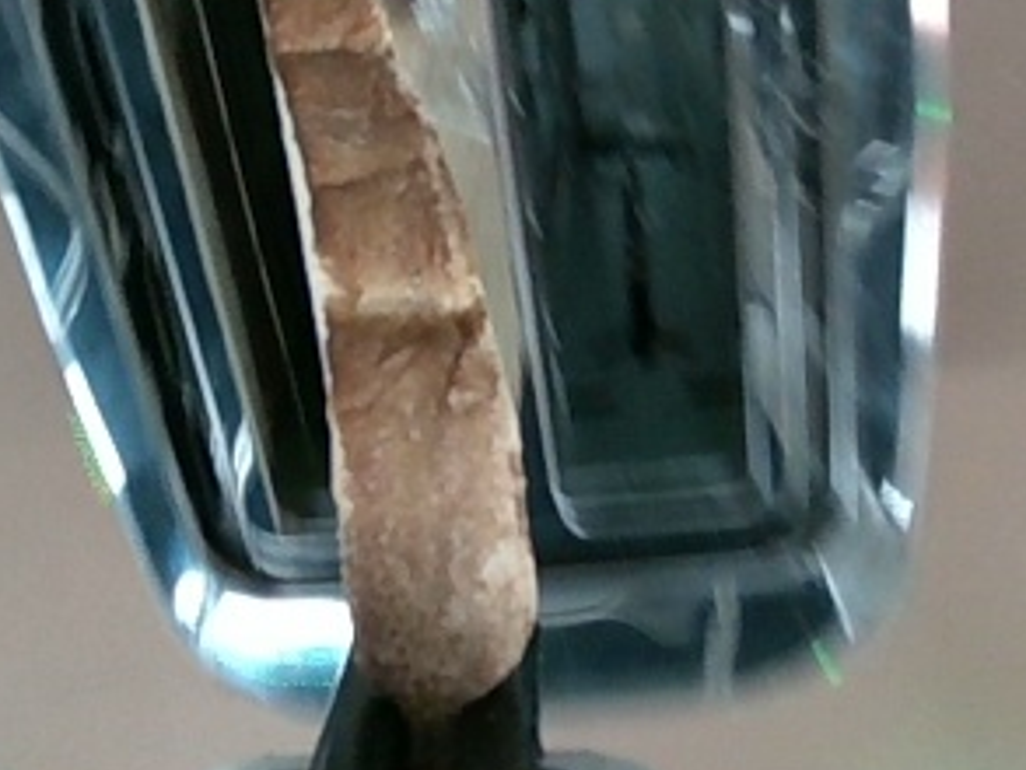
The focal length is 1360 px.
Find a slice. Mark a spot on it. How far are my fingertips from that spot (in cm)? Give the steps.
Where the fingertips would meet: pixel (447, 699), depth ≈ 16.4 cm
Slice: pixel (400, 383), depth ≈ 14.5 cm
Ahead = object depth - fingertip depth = 14.5 - 16.4 = -1.9 cm
Right of the fingertips ≈ -0.4 cm
Down from the fingertips ≈ -4.1 cm
Distance = √(ahead² + right² + down²) = √((-1.9)² + (-0.4)² + (-4.1)²) = 4.5 cm
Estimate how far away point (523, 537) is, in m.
0.145
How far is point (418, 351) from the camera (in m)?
0.146
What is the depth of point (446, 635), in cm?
14.0
